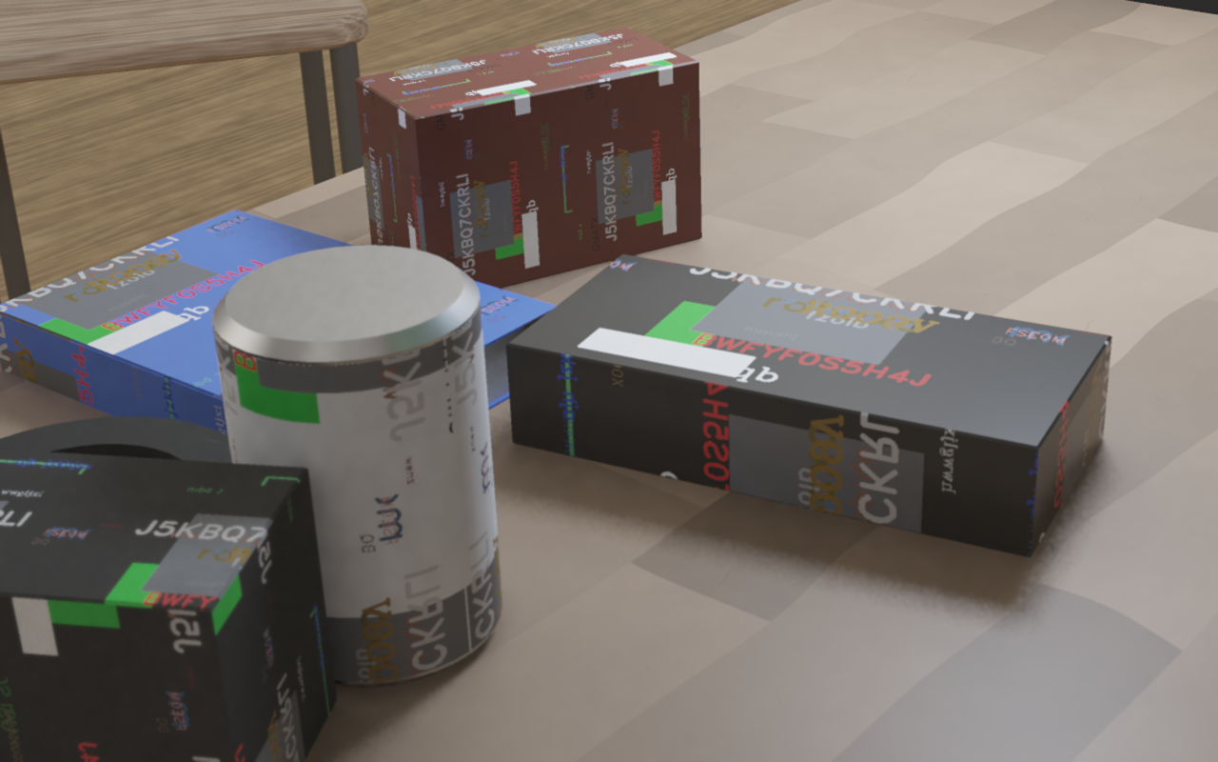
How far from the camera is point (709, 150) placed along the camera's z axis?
37.12 inches

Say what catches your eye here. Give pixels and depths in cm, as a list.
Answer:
- can (375,444): 50.4 cm

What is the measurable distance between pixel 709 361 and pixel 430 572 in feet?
0.49

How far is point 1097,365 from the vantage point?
0.63 meters

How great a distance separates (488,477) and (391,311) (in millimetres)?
62

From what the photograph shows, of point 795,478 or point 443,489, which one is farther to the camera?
point 795,478

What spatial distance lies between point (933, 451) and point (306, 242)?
1.005ft

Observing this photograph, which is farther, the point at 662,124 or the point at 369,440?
the point at 662,124

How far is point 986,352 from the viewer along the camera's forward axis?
633 millimetres

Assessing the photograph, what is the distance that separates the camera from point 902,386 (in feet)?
2.01

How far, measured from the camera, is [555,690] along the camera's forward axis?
53.8cm

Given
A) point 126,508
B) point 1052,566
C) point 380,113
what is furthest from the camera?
point 380,113

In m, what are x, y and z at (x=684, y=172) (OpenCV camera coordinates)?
(0.033, -0.090, 0.820)

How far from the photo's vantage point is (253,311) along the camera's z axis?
513 mm

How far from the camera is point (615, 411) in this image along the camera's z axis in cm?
64.4

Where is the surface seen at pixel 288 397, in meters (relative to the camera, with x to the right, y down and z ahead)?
(-0.085, 0.004, 0.499)

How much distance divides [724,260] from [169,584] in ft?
1.34

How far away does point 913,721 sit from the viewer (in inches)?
20.43
